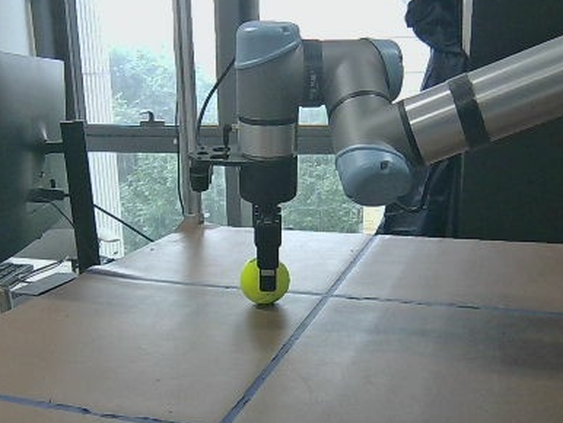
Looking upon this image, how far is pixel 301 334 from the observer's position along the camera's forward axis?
812mm

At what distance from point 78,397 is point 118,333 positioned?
0.180 metres

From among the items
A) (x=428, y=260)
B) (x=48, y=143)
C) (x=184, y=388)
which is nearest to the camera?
(x=184, y=388)

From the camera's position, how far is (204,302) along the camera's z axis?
3.078 feet

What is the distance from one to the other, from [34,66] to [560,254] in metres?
0.957

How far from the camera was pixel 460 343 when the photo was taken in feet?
2.547

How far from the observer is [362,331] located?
0.814 m

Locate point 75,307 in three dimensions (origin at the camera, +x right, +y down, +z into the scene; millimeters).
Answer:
(-286, 132, 926)

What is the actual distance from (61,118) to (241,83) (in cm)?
71.8

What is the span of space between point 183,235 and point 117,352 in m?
0.586

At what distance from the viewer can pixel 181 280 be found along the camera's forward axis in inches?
41.17

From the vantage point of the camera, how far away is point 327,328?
0.827 m

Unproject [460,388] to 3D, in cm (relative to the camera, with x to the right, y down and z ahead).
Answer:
(17.5, 17.3, 65.6)

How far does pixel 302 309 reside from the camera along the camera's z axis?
90.3 centimetres

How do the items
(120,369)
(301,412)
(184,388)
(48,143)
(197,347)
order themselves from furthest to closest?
(48,143) → (197,347) → (120,369) → (184,388) → (301,412)

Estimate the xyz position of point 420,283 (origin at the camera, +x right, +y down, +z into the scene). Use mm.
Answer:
(207, 107, 1007)

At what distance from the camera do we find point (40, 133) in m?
1.196

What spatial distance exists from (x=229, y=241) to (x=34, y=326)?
49.7 cm

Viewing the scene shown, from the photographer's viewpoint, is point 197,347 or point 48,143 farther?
point 48,143

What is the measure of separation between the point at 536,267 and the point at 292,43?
598 millimetres

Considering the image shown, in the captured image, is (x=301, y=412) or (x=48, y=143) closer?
(x=301, y=412)

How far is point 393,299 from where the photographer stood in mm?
939
